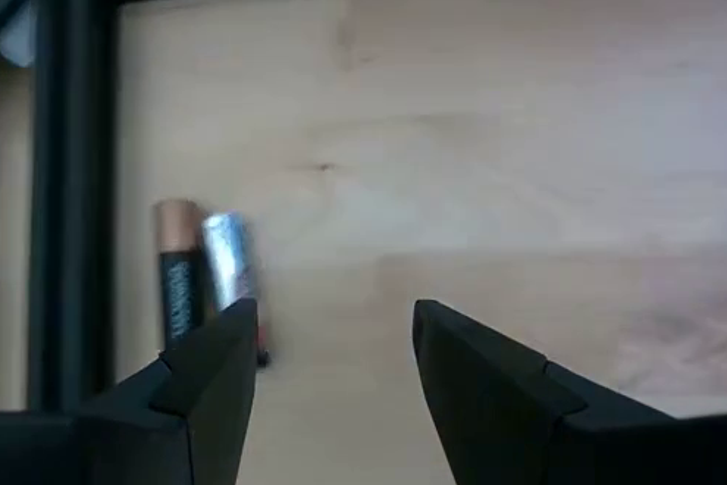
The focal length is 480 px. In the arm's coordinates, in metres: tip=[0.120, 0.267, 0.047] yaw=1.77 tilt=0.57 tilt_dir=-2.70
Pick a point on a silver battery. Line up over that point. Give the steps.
Silver battery: pixel (222, 225)
Going straight down, the gripper lands at: (347, 330)
Gap right in the picture ≈ -0.038 m
Gap up in the picture ≈ 0.032 m
Picture right, in the arm's axes = (cos(yaw), sin(yaw)) = (cos(1.77), sin(1.77)) = (-0.198, 0.980)
Picture up, in the arm's axes = (-sin(yaw), cos(yaw)) = (-0.980, -0.198)
Move = gap right * picture right + gap up * picture up = -0.038 * (-0.198, 0.980) + 0.032 * (-0.980, -0.198) = (-0.024, -0.044) m
New position = tip + move = (0.120, 0.267) + (-0.024, -0.044) = (0.096, 0.223) m
Distance to move = sqrt((-0.024)^2 + (-0.044)^2) = 0.050 m
Lined up before moving (within 0.02 m)? 0.050 >= 0.02, so no
